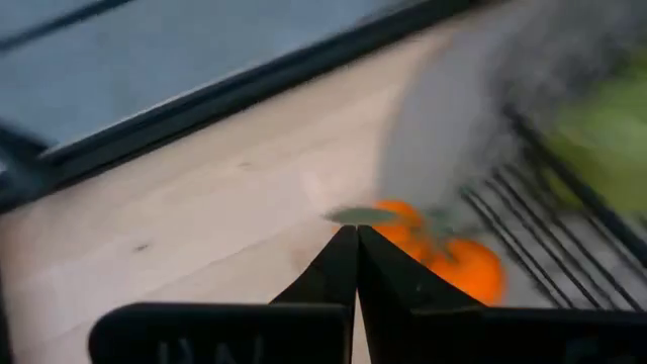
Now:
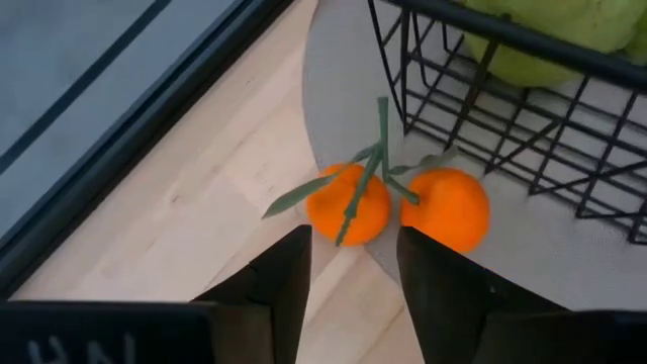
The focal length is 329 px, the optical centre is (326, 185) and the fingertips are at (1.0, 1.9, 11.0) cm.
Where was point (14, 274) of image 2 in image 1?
[88, 168]
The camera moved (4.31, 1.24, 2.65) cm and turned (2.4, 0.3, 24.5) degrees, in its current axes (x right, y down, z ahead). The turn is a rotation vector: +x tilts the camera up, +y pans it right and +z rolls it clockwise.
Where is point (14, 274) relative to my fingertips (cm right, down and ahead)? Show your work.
In image 1: (88, 168)
Lens distortion: small
With the camera's turn undone = (88, 168) rotated by (-2.4, -0.3, -24.5) degrees = (102, 283)
Disparity in x = 102 - 14 = 88 px
Pixels from centre = 102 - 326 = -224 px
Depth = (focal length × move right - pixels from centre × move ahead) / disparity = (329 × 4.31 - (-224) × 2.65) / 88 = (1417.99 - (-593.6)) / 88 = 2011.59 / 88 = 22.9 cm
Right of the camera ≈ -22.0 cm
Down from the camera ≈ 6.3 cm
From the fingertips = (right, down, depth) - fingertips = (-22.0, 6.3, 22.9) - (1.0, 1.9, 11.0) = (-23.0, 4.4, 11.9) cm
Would the fingertips close on that exact spot? no
